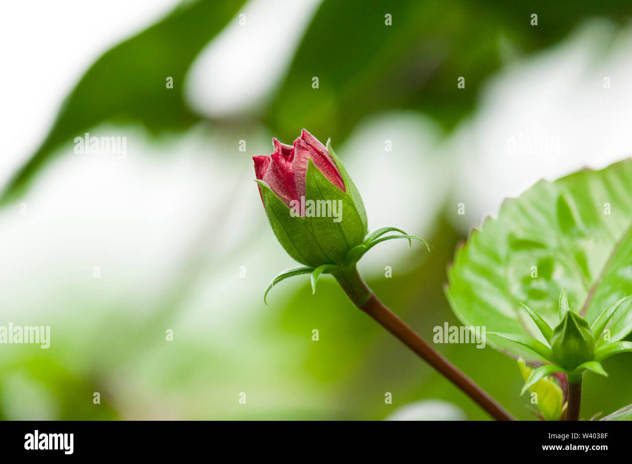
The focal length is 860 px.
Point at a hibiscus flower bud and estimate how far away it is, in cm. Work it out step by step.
Pixel: (311, 201)
Edges: (275, 140), (342, 264)
Size in the image = √((342 - 275)² + (264 - 140)²) = 141 px
Actual size ≈ 3.5 cm
Depth = focal length × actual size / size in the image = 860 × 3.5 / 141 = 21.3 cm
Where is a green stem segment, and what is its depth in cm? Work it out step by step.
Pixel: (414, 339)
Edges: (332, 273), (514, 419)
Size in the image = √((514 - 332)² + (419 - 273)²) = 233 px
Actual size ≈ 5.8 cm
Depth = focal length × actual size / size in the image = 860 × 5.8 / 233 = 21.4 cm
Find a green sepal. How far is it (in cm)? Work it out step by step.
Pixel: (326, 225)
Edges: (309, 158), (343, 263)
Size in the image = √((343 - 309)² + (263 - 158)²) = 110 px
Actual size ≈ 2.7 cm
Depth = focal length × actual size / size in the image = 860 × 2.7 / 110 = 21.1 cm
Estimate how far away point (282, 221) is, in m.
0.208
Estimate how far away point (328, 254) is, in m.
0.215
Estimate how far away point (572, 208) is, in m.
0.252
